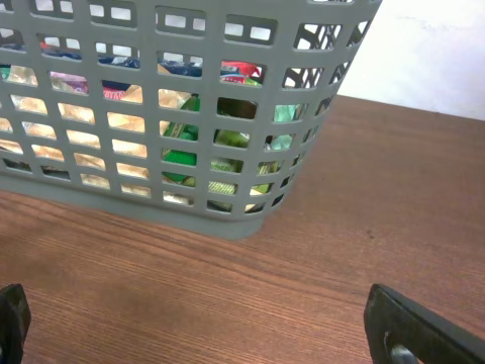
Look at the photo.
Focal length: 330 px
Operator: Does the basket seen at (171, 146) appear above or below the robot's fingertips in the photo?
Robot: above
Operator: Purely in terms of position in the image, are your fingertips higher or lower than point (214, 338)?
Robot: higher
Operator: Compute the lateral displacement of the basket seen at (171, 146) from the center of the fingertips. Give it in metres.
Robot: left: 0.019 metres
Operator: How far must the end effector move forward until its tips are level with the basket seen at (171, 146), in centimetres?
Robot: 14.5 centimetres
